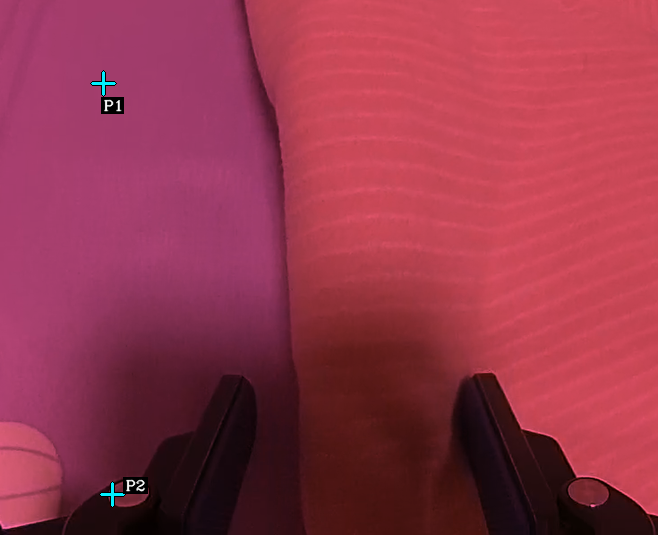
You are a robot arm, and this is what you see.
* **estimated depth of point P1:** 0.162 meters
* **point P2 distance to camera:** 0.079 meters
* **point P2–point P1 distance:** 0.132 meters
